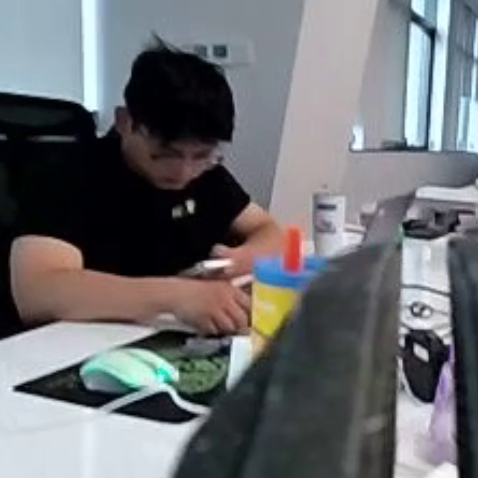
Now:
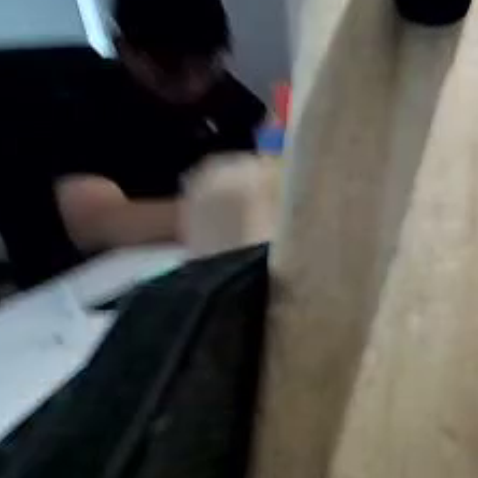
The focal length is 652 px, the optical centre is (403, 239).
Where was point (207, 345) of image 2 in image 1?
on the gripper
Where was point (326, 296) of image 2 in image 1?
moved
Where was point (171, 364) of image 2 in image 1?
on the gripper
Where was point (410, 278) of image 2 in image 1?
out of view
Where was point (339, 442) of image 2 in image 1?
out of view
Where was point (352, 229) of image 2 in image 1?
out of view
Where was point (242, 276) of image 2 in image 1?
on the gripper
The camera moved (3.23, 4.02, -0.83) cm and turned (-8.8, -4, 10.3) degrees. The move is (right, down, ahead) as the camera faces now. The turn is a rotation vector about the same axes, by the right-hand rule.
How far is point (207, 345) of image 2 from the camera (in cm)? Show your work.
In image 1: it moves with the camera, so can't triangulate
Depth ≈ 6.7 cm
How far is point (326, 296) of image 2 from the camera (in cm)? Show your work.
In image 1: it moved, so can't triangulate
Depth ≈ 8.2 cm
